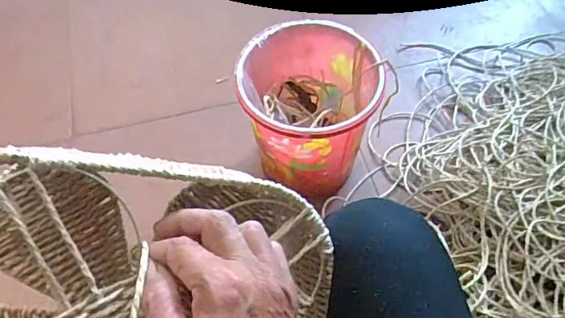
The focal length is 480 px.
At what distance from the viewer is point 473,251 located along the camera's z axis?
0.81m

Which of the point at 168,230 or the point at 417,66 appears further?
the point at 417,66

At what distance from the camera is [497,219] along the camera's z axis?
30.26 inches

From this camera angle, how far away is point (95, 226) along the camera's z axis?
0.43 m

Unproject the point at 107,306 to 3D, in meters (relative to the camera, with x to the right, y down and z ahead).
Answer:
(-0.121, 0.102, 0.331)

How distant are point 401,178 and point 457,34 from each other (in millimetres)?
422

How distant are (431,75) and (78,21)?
35.52 inches

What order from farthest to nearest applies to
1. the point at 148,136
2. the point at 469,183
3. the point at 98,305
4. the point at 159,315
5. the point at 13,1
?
the point at 13,1 > the point at 148,136 > the point at 469,183 > the point at 98,305 > the point at 159,315

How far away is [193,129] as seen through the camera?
1124mm

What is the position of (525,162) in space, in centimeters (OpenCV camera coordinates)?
(41.9, 0.6, 82.3)

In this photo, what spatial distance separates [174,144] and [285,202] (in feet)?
2.60

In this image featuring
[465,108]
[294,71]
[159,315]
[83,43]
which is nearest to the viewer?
[159,315]

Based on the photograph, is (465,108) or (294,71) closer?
(294,71)

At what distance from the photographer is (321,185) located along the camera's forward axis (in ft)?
2.97

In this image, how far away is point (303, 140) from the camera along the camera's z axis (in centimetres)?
72.8

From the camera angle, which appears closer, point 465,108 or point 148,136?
point 465,108

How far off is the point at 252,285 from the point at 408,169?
69.8cm

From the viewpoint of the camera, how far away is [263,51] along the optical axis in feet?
2.70

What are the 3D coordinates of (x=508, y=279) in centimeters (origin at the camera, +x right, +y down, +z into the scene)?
(35.1, 18.7, 74.1)

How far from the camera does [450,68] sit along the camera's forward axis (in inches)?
41.97

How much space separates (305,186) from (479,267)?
1.085ft

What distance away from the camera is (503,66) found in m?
1.04

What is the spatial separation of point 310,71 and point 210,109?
0.31m
